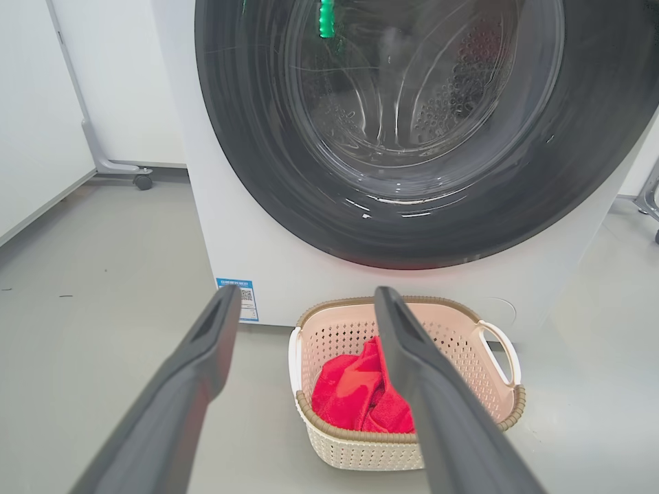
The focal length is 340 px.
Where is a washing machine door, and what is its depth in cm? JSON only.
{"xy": [596, 158], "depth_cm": 34.0}
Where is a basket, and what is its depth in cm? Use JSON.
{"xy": [509, 405], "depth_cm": 39.0}
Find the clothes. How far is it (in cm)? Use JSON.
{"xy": [350, 391], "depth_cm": 43.9}
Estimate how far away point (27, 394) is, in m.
0.524
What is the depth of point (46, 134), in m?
0.841
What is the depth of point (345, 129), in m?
0.444
